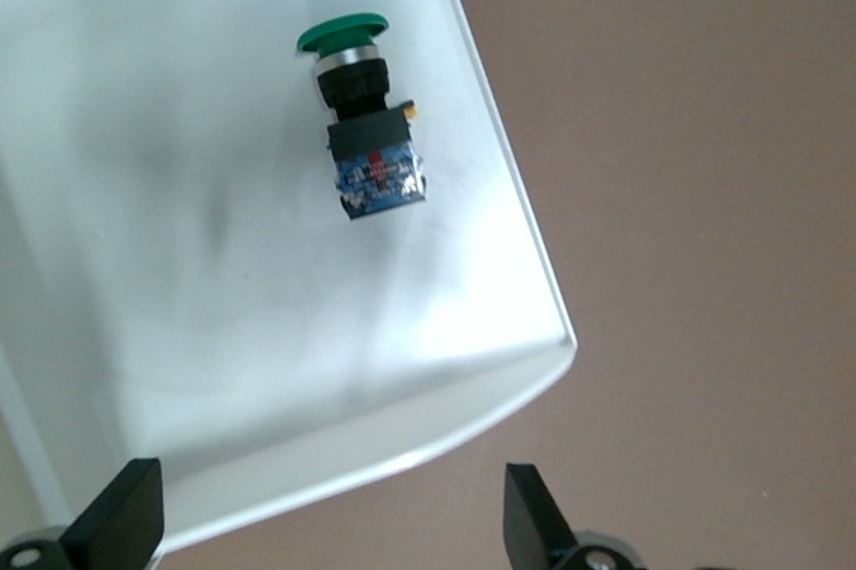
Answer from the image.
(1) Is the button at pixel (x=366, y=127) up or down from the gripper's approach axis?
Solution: up
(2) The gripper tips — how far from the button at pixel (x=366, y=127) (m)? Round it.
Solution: 0.14 meters
